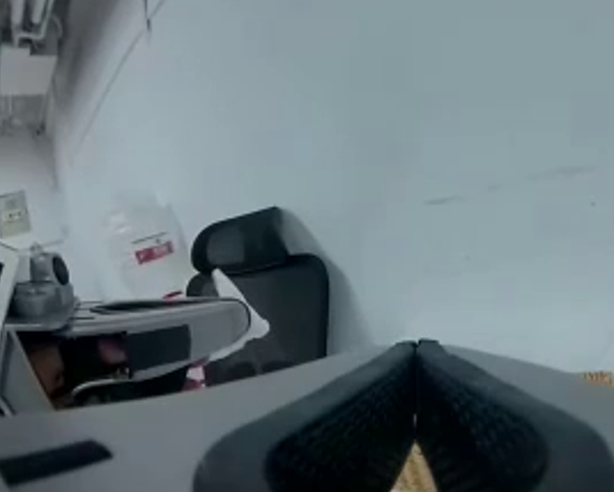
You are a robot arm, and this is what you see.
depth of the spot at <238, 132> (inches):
43.5
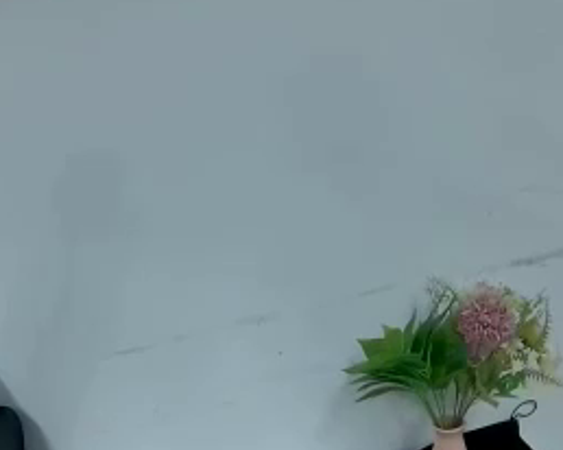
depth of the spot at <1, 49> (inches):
26.8
